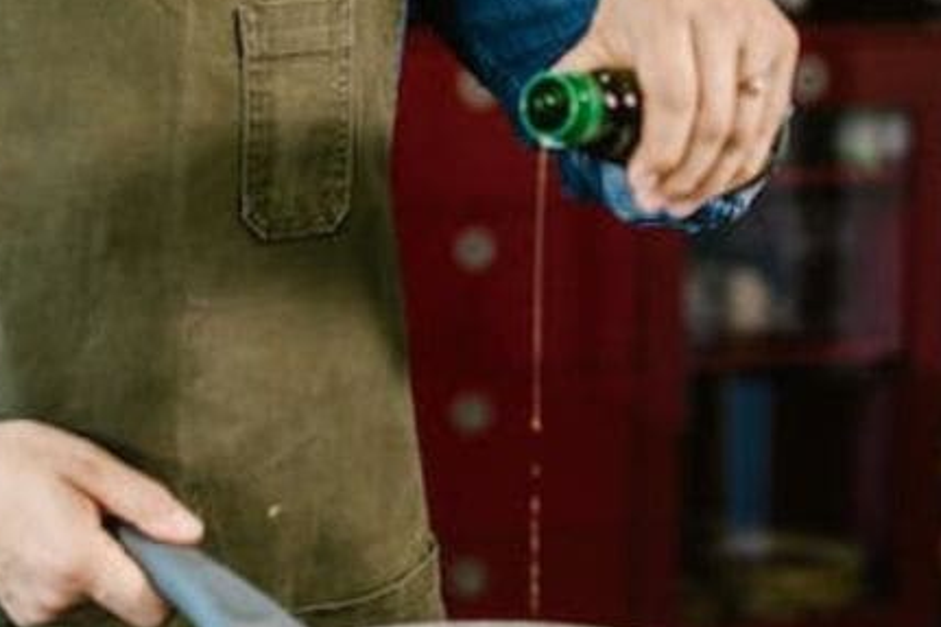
Seen from the camera, the green glass bottle lies at a depth of 7.4 feet.
